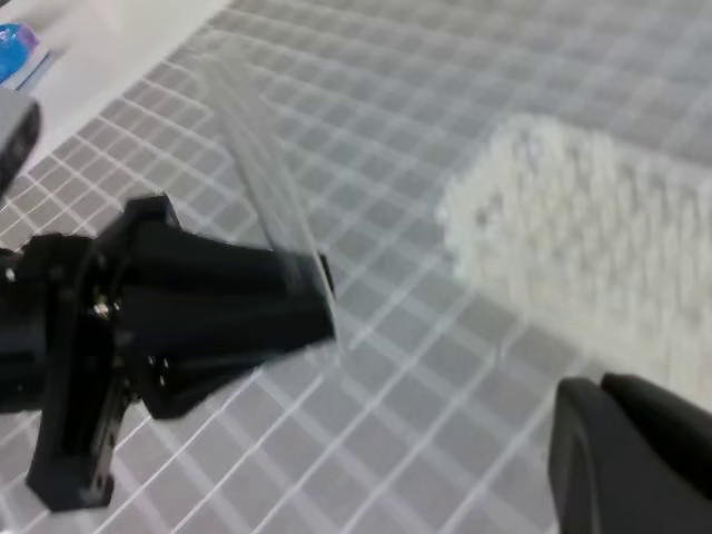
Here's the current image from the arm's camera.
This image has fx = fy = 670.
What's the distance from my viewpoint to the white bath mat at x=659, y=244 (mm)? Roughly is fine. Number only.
395
